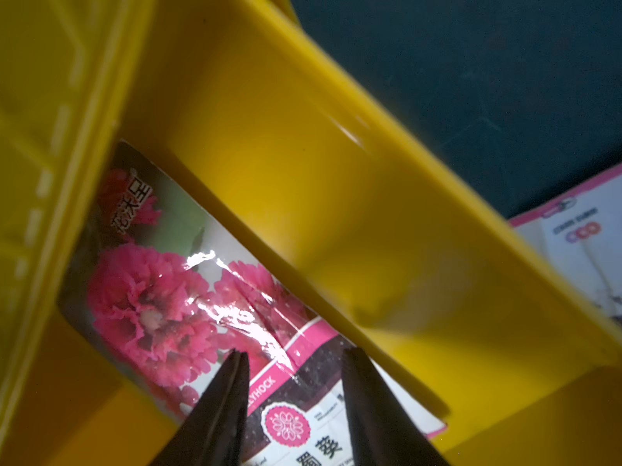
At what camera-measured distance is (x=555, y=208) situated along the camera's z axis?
0.311ft

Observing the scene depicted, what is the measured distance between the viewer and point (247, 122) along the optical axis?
0.324 ft

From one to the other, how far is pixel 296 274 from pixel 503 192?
81 mm

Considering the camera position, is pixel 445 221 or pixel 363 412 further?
pixel 445 221

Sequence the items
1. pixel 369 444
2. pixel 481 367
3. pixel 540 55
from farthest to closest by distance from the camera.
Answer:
pixel 481 367, pixel 540 55, pixel 369 444

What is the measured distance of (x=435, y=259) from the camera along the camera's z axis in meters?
0.104

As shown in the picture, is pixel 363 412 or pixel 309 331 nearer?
pixel 363 412

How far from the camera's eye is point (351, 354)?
0.090 meters

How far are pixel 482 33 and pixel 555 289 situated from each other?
8.3 cm

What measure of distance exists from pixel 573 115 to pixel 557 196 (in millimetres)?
24

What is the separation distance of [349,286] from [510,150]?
72 millimetres

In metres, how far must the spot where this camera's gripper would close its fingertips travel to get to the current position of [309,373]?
0.025

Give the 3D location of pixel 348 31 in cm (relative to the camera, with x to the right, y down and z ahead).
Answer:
(1.3, -6.7, 9.1)

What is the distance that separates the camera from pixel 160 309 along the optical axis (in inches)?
4.65

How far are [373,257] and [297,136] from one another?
5.3 centimetres

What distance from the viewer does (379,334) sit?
11.6 centimetres

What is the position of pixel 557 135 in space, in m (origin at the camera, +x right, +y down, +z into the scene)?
(0.080, -0.030, 0.090)

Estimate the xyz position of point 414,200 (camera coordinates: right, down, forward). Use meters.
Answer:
(0.038, -0.012, 0.100)

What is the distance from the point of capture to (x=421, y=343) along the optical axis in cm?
11.4

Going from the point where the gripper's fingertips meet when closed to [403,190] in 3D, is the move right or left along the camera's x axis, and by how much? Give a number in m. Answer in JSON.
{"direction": "right", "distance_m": 0.037}

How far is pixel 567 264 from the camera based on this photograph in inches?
3.87

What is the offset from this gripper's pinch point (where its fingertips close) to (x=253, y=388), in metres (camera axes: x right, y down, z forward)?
(-0.016, -0.001, -0.012)

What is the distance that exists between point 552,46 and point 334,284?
0.335ft

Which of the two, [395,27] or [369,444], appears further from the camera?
[395,27]

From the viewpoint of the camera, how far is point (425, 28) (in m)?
0.088

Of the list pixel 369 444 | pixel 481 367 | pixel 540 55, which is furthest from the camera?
pixel 481 367

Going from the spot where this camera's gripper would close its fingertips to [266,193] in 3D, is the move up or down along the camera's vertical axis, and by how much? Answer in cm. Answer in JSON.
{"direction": "up", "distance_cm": 6.2}
